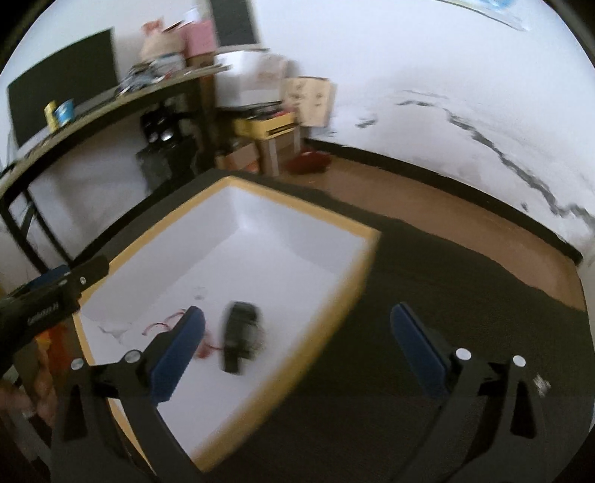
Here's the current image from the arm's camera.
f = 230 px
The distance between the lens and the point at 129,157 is ninety-six centimetres.
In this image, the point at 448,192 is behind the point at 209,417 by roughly one hundred six centimetres.
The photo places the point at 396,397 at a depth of twenty centimetres.
